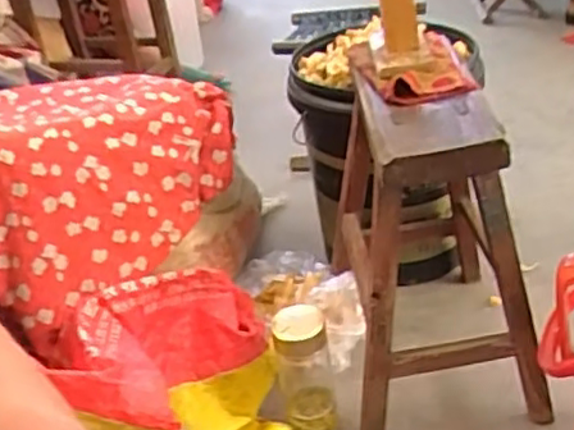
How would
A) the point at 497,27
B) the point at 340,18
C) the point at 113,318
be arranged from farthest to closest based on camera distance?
the point at 497,27
the point at 340,18
the point at 113,318

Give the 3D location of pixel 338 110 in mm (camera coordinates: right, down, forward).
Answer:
(77, -155, 1164)

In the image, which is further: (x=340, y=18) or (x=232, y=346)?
(x=340, y=18)

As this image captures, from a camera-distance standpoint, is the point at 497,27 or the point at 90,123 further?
the point at 497,27

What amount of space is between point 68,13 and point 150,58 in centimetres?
27.3

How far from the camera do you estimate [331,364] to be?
116.6 cm

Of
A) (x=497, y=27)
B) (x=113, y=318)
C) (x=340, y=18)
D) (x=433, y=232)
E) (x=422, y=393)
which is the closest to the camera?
(x=113, y=318)

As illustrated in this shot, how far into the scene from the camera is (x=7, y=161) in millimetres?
1109

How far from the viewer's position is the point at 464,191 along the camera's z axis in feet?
3.914

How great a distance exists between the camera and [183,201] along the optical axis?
118.7 cm

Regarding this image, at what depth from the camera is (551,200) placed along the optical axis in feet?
4.901

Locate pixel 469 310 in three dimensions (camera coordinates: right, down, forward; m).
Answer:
(0.303, 0.159, 1.290)

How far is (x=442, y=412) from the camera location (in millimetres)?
1072

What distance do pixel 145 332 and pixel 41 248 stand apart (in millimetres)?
198

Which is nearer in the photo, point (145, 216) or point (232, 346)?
point (232, 346)

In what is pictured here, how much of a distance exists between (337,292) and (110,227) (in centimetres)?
35.4

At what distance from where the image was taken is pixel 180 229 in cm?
119.1

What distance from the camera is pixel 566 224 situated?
145.6 cm

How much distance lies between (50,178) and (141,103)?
0.205 metres

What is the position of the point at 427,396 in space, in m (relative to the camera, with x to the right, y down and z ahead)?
(0.193, 0.250, 1.073)

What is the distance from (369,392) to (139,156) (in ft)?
1.550

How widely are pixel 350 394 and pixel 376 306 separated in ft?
0.860

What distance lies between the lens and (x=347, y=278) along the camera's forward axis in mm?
1223
